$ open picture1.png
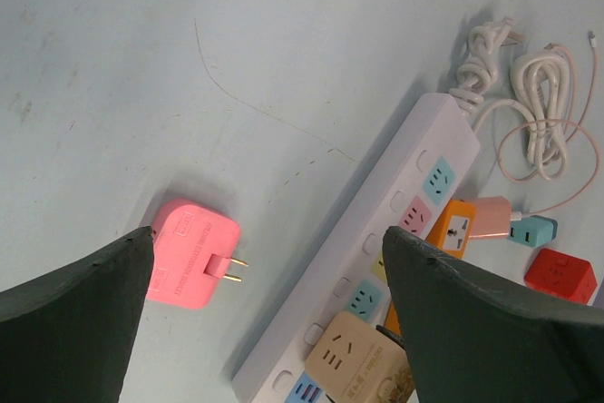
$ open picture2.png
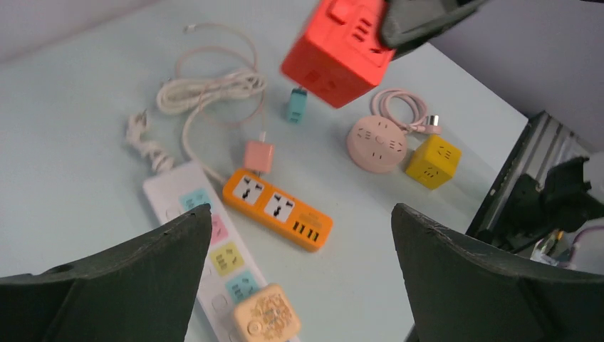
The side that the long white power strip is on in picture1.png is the right.
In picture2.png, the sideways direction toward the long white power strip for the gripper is left.
